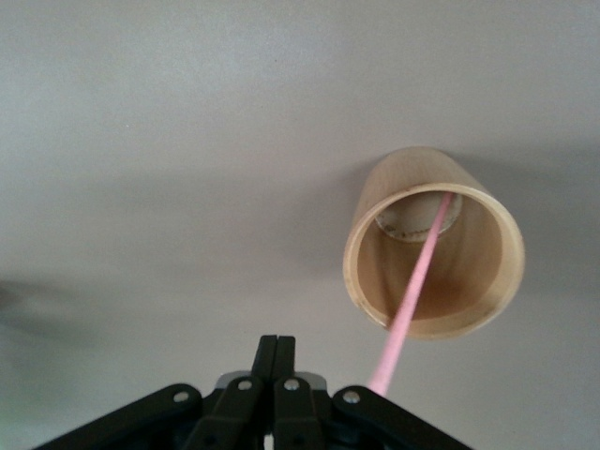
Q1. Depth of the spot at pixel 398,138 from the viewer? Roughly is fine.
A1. 27 cm.

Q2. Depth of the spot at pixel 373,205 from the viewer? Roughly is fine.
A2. 17 cm.

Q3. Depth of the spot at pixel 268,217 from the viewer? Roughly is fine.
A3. 32 cm.

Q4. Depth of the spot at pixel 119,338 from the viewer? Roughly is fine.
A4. 41 cm.

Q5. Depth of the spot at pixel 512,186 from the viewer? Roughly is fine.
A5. 27 cm.

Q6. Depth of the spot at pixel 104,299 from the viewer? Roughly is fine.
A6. 39 cm.

